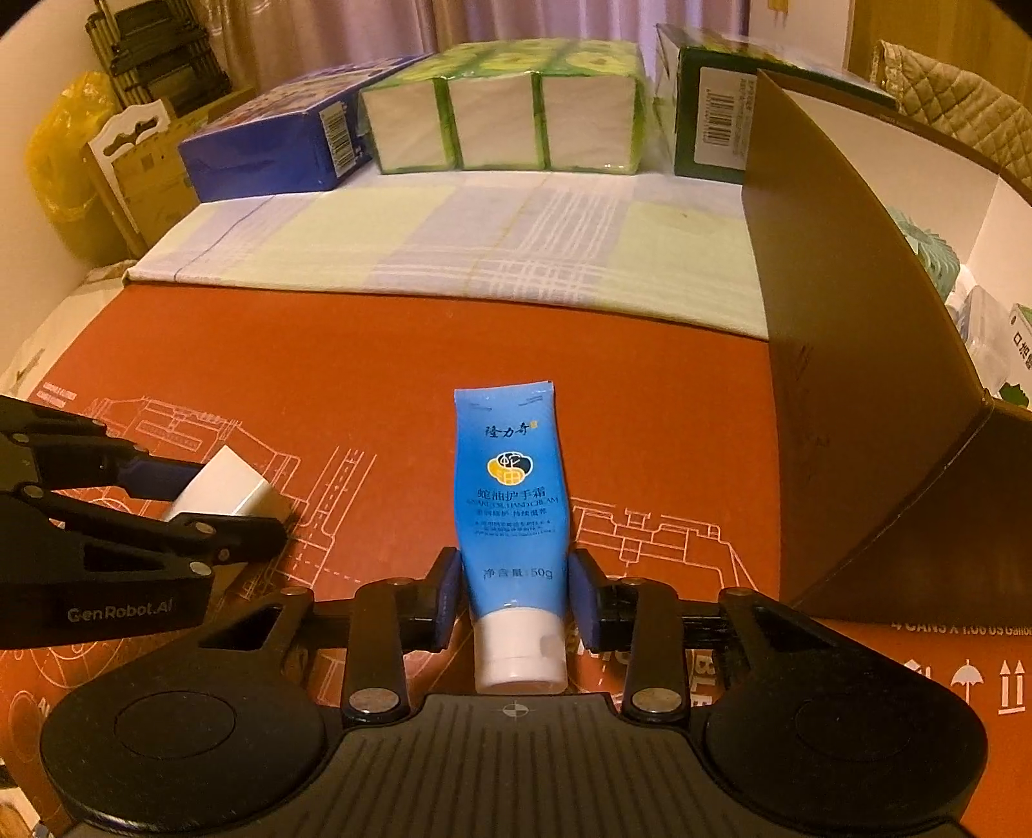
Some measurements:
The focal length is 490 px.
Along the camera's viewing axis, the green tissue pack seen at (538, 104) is 12.8 in out.
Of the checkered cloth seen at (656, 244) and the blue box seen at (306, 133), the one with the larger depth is the blue box.
